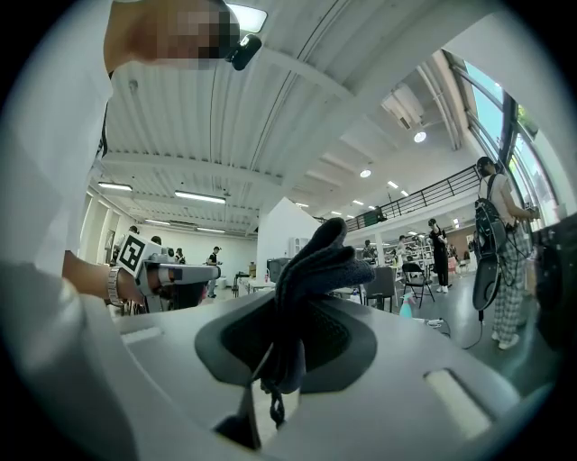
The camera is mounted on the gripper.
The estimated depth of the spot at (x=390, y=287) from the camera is 1.43 meters.
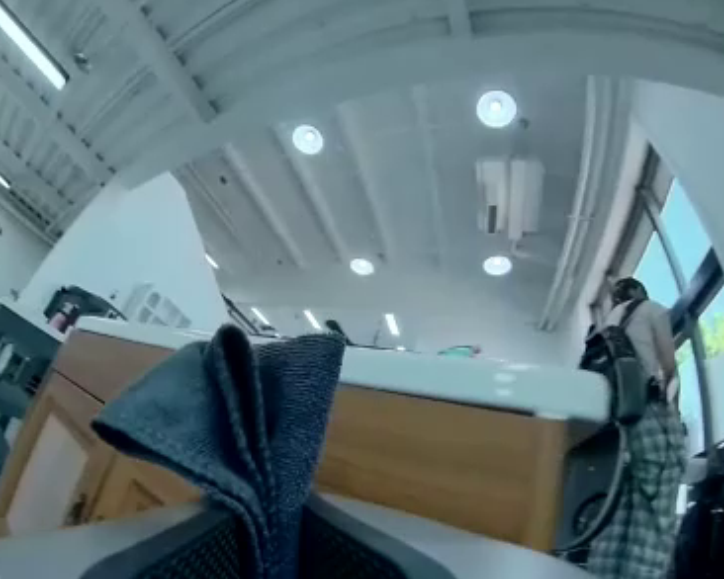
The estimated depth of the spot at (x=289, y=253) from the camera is 8.84 meters.
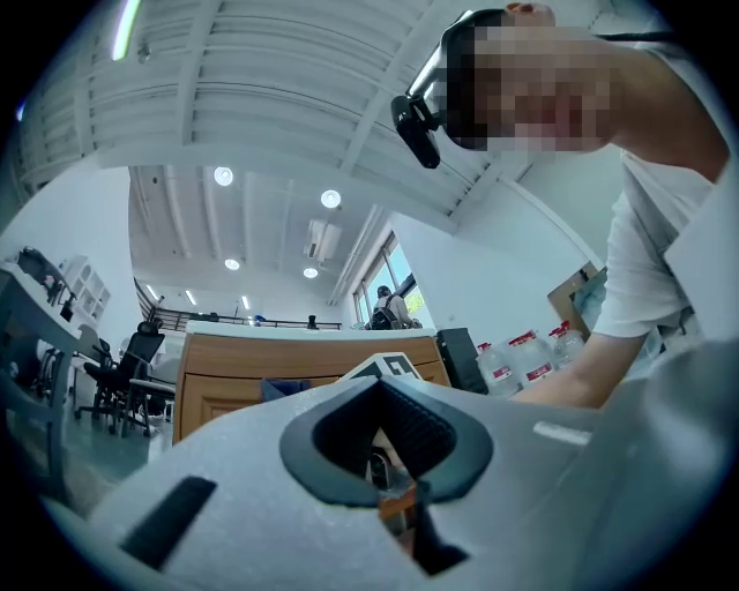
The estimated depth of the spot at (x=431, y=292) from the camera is 3.13 meters.
